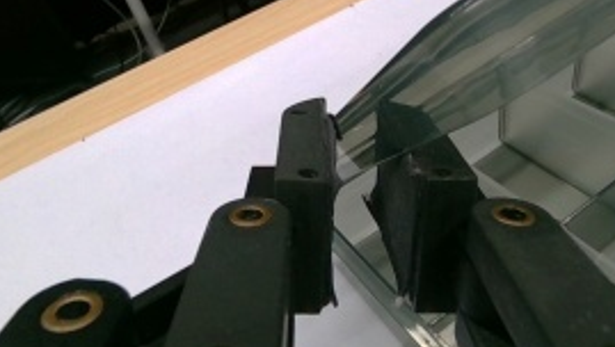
Question: Work out how far point (x=300, y=19) is from the camera's viewpoint.
(A) 0.39 metres
(B) 0.09 metres
(C) 0.05 metres
(D) 0.19 metres
Answer: (A) 0.39 metres

Question: Work out how far point (x=533, y=254) is from the camera's viewpoint.
(A) 0.22 metres
(B) 0.10 metres
(C) 0.06 metres
(D) 0.15 metres
Answer: (C) 0.06 metres

Question: Work out how far point (x=56, y=23) is from the camera's viewpoint.
(A) 1.57 metres
(B) 2.88 metres
(C) 5.32 metres
(D) 0.85 metres
Answer: (A) 1.57 metres

